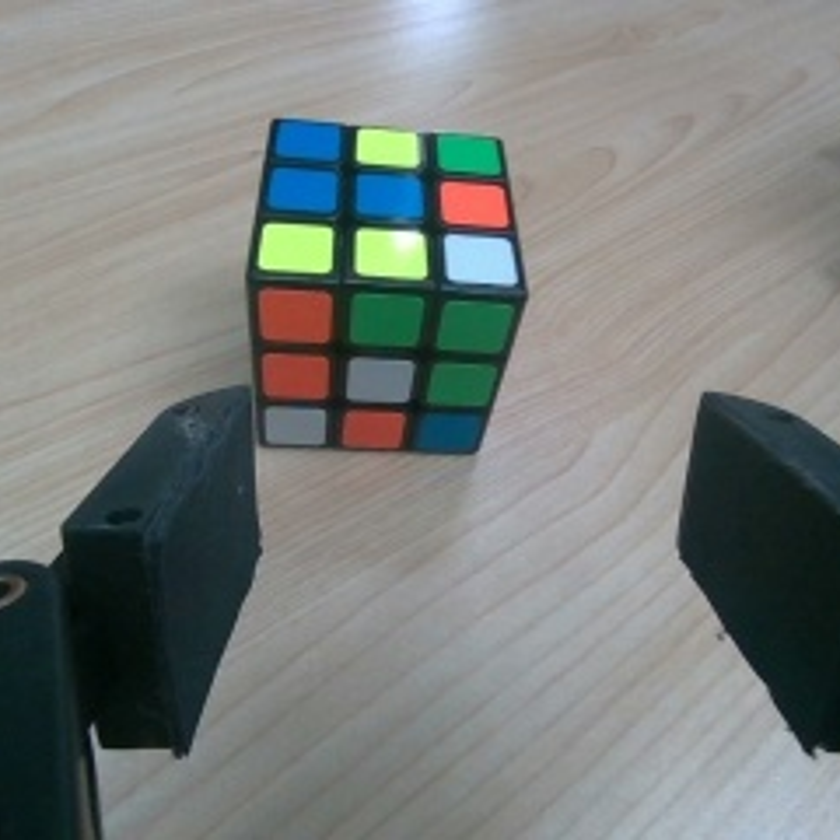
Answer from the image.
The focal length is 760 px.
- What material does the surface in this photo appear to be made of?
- The surface appears to be made of light-coloured wood or a wood-effect laminate.
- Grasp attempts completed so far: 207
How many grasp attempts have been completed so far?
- 207 grasp attempts.
- To pick up the cube @ (379,288), how wide is it across?
- 5.4cm
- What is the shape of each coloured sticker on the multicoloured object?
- Square with rounded corners.
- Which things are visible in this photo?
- A puzzle cube, two black gripper jaws and a wood-grain surface.
- Estimate the distance between the camera and the cube @ (379,288).
- 14.9cm
